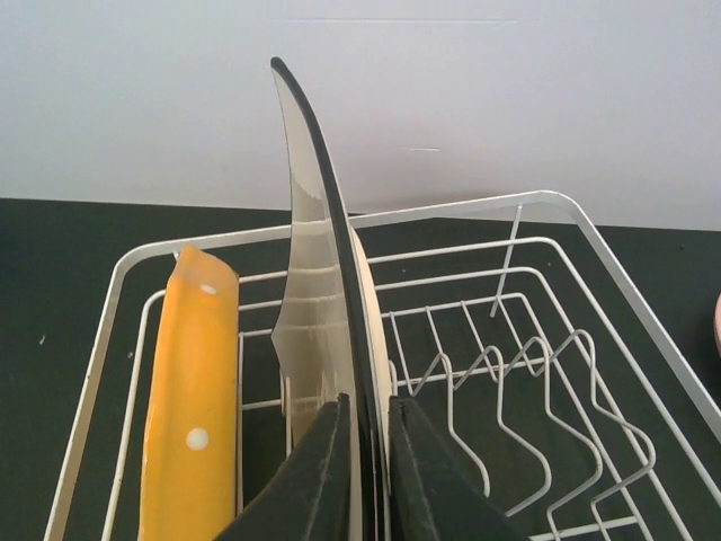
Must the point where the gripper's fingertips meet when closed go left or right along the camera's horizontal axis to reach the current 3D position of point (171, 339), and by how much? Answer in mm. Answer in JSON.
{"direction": "left", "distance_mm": 63}

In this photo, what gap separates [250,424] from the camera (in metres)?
0.319

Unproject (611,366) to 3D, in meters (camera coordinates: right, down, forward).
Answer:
(0.199, 0.074, 0.342)

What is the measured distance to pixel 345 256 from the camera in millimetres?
101

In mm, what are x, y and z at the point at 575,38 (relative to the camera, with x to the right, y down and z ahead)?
(160, -170, 318)

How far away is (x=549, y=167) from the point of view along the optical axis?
0.401 m

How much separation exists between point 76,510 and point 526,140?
0.441m

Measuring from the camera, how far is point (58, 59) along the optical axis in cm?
37.5

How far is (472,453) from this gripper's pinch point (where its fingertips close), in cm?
23.4

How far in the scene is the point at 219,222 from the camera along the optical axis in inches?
18.37

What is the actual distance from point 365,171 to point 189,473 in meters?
0.344

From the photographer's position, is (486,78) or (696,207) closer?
(486,78)

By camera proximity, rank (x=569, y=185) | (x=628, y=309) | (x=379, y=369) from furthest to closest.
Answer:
(x=569, y=185) → (x=628, y=309) → (x=379, y=369)

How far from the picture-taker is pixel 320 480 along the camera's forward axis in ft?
0.198

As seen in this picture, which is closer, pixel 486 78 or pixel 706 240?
pixel 486 78

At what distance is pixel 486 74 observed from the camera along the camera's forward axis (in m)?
0.344

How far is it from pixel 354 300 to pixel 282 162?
1.184ft

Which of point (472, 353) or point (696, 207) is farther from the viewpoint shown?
point (696, 207)

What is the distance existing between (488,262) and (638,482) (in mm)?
206

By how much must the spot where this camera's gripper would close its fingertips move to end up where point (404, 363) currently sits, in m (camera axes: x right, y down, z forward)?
(0.036, 0.039, 0.252)

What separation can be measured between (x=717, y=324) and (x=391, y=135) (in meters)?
0.299

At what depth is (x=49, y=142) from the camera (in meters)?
0.443

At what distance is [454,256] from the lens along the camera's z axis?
16.60 inches

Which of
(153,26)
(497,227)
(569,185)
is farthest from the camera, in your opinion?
(497,227)

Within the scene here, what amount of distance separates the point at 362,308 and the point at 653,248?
0.432 m

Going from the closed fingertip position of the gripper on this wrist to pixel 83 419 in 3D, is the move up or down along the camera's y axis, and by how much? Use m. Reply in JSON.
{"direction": "down", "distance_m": 0.039}

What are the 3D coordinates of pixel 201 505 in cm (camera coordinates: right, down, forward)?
(-4.5, 6.8, 12.7)
